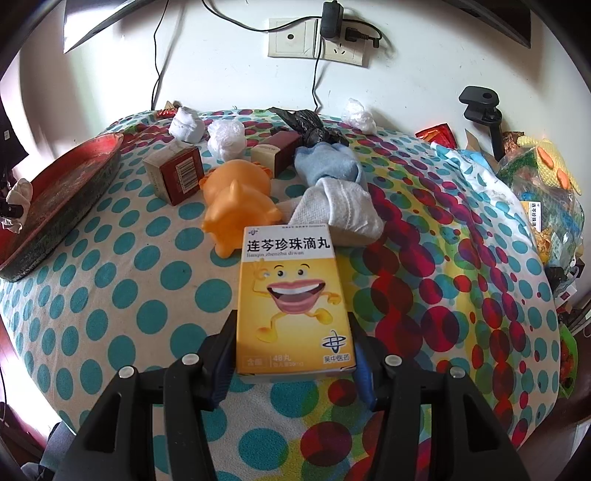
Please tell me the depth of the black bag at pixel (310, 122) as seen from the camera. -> 26 centimetres
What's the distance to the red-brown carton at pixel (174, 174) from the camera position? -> 17 centimetres
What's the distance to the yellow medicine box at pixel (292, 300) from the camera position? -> 10 centimetres
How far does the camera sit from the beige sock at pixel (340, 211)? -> 14 centimetres
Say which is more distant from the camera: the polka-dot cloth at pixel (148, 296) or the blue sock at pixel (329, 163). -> the blue sock
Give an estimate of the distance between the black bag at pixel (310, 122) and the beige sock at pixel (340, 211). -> 19 centimetres
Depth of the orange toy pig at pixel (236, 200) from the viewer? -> 13 centimetres
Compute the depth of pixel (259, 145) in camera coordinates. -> 21 centimetres
